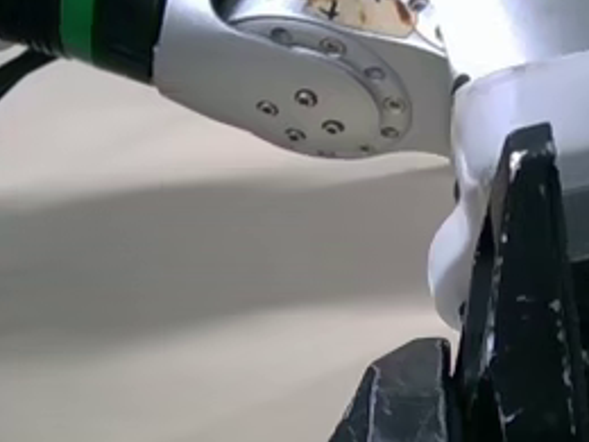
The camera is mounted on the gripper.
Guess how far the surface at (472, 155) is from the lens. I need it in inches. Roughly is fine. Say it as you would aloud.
five inches

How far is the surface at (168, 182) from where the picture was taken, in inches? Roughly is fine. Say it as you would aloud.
twelve inches

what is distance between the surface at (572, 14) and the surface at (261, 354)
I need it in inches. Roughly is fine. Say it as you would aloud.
five inches

